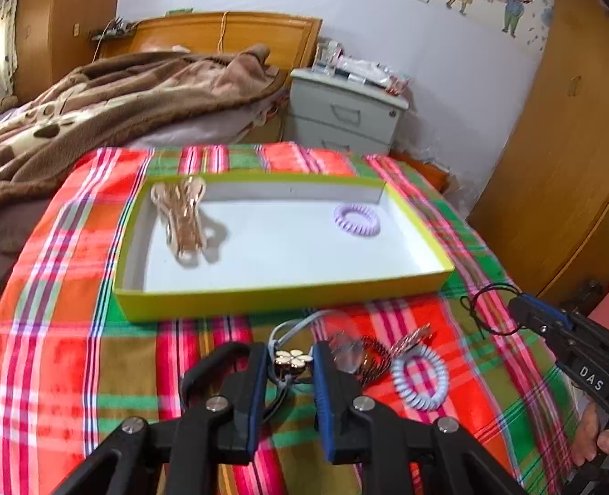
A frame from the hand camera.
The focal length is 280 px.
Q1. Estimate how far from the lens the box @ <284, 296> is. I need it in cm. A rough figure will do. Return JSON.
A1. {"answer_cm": 19}

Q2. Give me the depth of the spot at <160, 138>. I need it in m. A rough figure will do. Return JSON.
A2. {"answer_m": 0.47}

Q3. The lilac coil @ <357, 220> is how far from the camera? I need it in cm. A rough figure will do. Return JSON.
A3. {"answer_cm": 31}

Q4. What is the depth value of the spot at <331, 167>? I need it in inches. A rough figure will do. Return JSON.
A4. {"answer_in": 15}

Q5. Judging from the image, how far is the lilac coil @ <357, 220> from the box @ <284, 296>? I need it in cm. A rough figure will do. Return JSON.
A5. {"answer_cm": 16}

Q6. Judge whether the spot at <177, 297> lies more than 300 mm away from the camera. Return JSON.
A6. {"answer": false}

